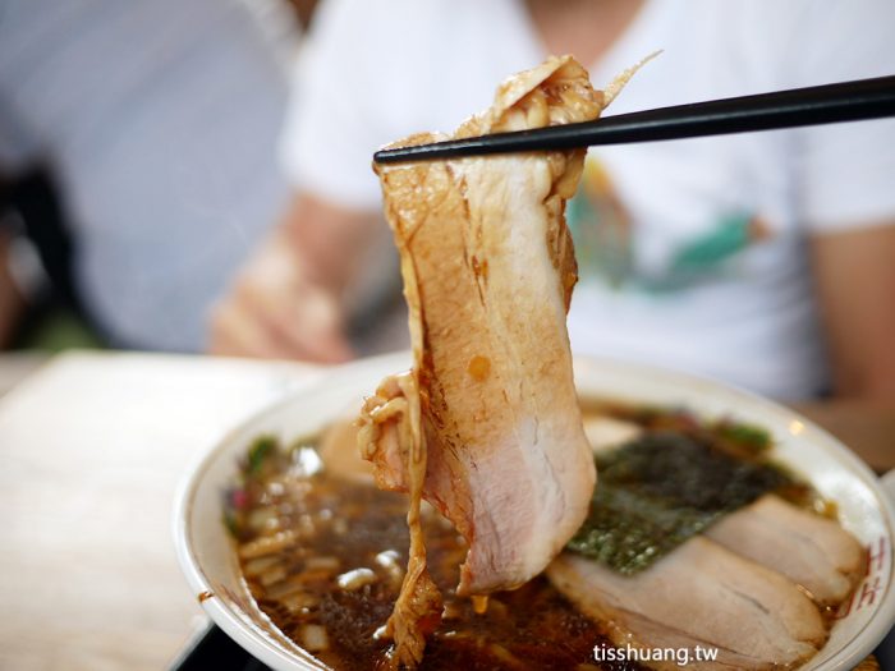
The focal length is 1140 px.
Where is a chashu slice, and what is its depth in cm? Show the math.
Pixel: (486, 348)
Edges: (420, 655), (517, 77)
Apparent size = sqrt((517 - 420)^2 + (655 - 77)^2) = 586 px
Actual size: about 15.1 cm
Depth = focal length * actual size / apparent size = 1140 * 15.1 / 586 = 29.4 cm
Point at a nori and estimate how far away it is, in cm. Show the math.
Pixel: (666, 497)
Edges: (567, 546), (779, 467)
Apparent size = sqrt((779 - 567)^2 + (546 - 467)^2) = 226 px
Actual size: about 7.0 cm
Depth = focal length * actual size / apparent size = 1140 * 7.0 / 226 = 35.3 cm
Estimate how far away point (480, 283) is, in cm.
29.2
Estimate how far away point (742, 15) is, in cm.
49.9
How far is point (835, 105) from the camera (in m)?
0.243
